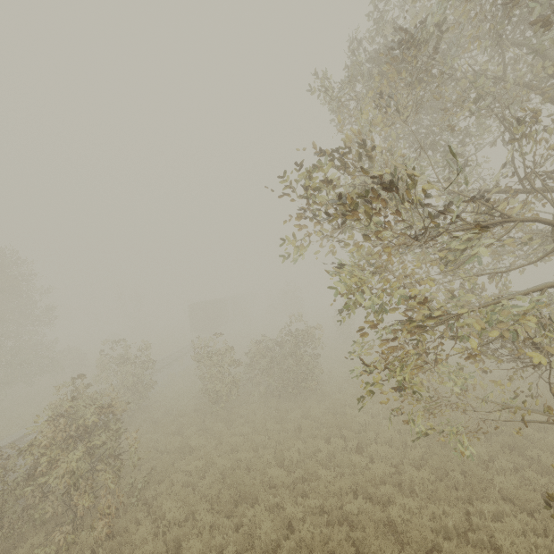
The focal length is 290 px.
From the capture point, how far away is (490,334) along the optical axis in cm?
378

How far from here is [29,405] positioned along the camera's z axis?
19894mm

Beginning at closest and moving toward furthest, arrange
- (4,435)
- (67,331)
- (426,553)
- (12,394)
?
(426,553)
(4,435)
(12,394)
(67,331)

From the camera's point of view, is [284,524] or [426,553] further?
[284,524]

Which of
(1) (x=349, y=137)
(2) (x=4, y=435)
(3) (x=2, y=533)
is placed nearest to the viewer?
(1) (x=349, y=137)

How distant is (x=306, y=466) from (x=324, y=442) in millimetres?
2520

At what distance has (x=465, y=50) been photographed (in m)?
4.43

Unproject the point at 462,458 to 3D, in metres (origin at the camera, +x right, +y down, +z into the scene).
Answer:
(6.13, 6.03, 9.43)

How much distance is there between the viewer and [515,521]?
6.88 meters

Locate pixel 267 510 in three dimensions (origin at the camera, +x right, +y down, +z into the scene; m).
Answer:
(-0.28, 6.94, 8.39)

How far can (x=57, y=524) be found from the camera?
29.1 feet

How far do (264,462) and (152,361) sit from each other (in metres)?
8.63

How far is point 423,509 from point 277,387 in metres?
9.25

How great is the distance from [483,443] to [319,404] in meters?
7.04

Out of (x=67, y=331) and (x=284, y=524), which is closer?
(x=284, y=524)

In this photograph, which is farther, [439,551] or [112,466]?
[112,466]

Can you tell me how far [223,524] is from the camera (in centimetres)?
787

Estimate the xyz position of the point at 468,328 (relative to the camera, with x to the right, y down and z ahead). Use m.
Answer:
(2.61, 0.71, 3.90)

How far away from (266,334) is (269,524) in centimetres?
3135

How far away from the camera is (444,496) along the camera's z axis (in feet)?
25.3

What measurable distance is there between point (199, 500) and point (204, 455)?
1.77 m
